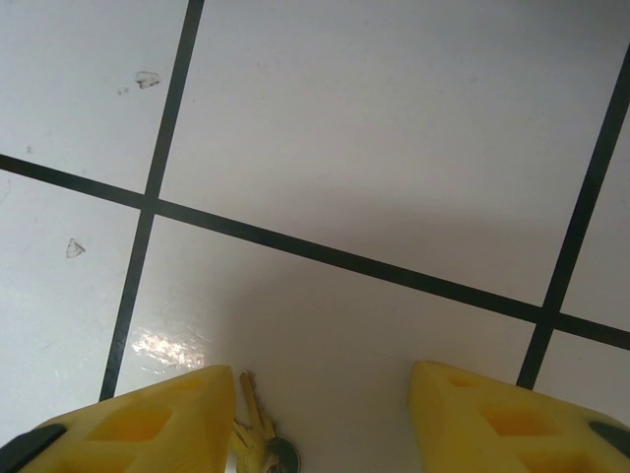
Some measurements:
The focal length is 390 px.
What planar move lines the claw up with the key at 255,425, no forward motion (centimeters)? Format: JSON Count right and down as positive.
=> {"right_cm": -1.7, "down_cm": 1.4}
Estimate the distance between the camera and the key at 255,425. (in centimeters) Format: JSON
=> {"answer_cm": 9.9}
